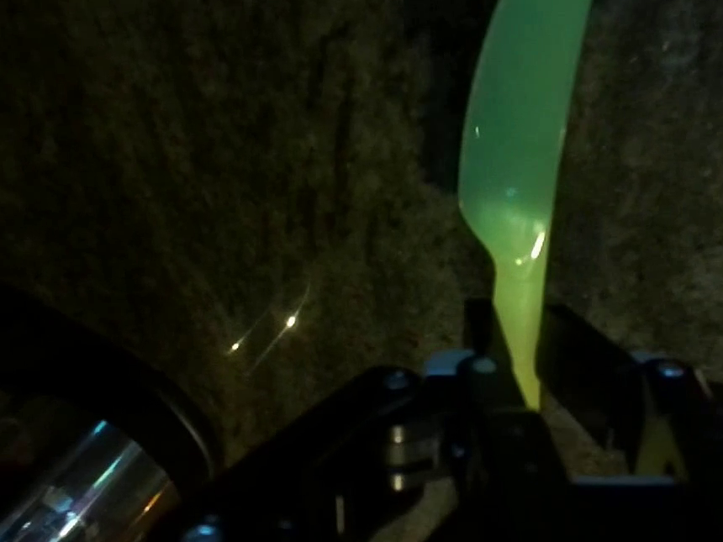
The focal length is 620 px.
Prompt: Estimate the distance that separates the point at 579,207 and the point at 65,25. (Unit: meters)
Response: Approximately 0.268 m.

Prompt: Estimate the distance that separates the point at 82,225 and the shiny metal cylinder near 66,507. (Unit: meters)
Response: Approximately 0.180 m.

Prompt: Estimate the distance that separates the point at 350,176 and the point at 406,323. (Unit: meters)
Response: Approximately 0.089 m.

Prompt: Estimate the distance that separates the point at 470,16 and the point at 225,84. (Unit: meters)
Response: Approximately 0.125 m.

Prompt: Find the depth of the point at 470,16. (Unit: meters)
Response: Approximately 0.237 m.

